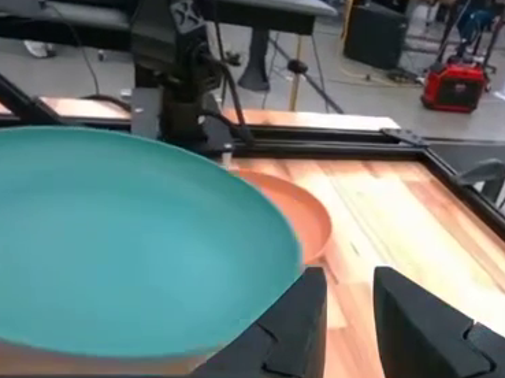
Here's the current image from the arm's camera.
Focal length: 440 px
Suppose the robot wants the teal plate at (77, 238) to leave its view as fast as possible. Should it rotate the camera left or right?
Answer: Right
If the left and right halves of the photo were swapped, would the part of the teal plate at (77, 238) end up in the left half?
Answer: No
